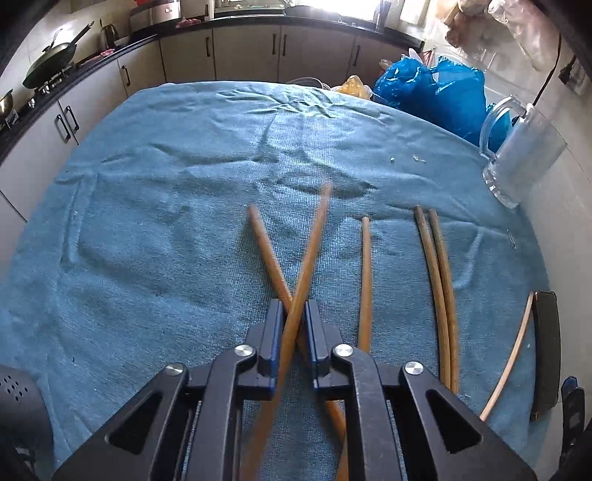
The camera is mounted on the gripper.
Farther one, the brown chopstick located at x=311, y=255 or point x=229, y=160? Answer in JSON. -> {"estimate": "point x=229, y=160"}
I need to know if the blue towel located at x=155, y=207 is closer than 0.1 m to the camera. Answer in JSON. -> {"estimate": false}
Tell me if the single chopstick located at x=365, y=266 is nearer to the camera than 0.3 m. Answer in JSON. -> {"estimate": true}
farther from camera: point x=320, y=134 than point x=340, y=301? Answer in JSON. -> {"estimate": true}
